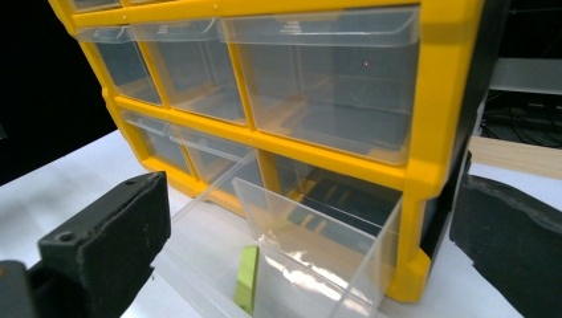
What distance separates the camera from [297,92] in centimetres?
17.9

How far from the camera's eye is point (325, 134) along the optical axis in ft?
0.60

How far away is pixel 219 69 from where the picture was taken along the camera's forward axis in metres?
0.21

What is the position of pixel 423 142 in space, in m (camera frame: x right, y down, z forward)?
(0.068, -0.008, 0.137)

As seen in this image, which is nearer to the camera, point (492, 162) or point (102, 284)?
point (102, 284)

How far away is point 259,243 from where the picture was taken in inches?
11.05

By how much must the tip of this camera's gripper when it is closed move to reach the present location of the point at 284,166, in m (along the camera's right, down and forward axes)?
(-0.006, 0.000, 0.141)

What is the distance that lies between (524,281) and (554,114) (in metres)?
1.80

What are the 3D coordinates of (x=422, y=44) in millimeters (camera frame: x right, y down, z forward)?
(57, -46, 115)

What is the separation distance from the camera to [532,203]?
69mm

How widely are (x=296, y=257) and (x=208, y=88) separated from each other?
0.16 metres

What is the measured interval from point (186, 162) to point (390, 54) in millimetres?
274

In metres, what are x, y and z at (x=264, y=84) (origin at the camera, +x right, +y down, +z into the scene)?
(-0.011, -0.050, 0.193)

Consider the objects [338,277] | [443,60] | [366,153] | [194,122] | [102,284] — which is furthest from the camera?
[194,122]

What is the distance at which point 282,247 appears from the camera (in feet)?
0.82

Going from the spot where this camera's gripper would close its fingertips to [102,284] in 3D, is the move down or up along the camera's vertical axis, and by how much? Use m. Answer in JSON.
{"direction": "down", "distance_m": 0.021}

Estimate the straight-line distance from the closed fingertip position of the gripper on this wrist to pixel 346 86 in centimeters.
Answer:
6.8

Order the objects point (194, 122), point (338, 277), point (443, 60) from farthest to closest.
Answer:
1. point (194, 122)
2. point (338, 277)
3. point (443, 60)

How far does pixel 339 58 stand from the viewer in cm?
14.9

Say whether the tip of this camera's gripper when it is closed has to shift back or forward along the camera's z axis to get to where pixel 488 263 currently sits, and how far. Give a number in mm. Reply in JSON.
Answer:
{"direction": "back", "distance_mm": 35}

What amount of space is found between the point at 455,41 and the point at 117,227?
0.416 ft

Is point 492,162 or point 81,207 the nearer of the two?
point 492,162

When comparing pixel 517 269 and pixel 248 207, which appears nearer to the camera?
pixel 517 269

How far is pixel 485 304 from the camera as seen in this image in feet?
0.67

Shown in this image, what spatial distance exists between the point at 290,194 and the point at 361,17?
18.9 centimetres

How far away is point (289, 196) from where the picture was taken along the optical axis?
28.3 cm

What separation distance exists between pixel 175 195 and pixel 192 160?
75 mm
